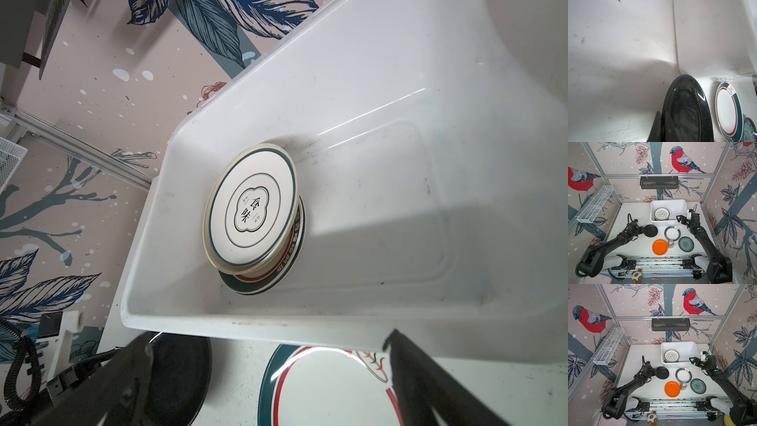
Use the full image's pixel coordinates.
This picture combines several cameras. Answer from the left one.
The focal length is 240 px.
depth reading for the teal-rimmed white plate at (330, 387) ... 0.257m
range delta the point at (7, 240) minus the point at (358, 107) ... 0.219m
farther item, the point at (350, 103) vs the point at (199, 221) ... The point at (199, 221)
